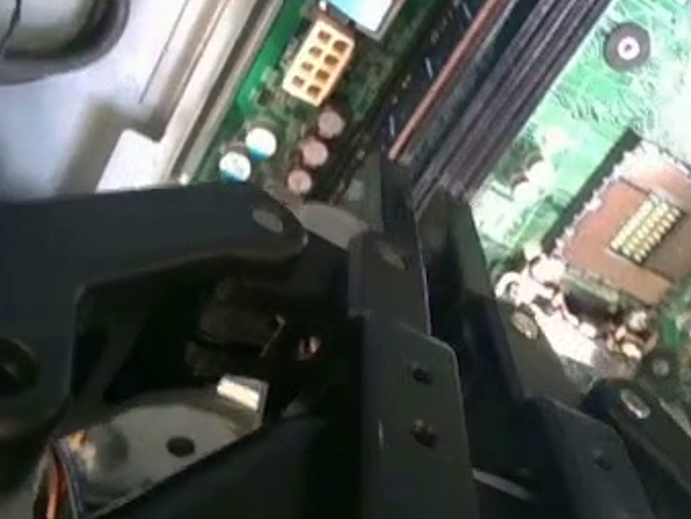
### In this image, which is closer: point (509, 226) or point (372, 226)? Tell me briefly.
Point (372, 226) is closer to the camera.

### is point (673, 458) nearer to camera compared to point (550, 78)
yes

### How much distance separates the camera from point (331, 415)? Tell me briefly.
Approximately 0.092m.

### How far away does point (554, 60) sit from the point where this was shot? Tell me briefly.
I'd say 0.198m.

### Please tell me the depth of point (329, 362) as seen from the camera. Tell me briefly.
Somewhere near 0.102m.

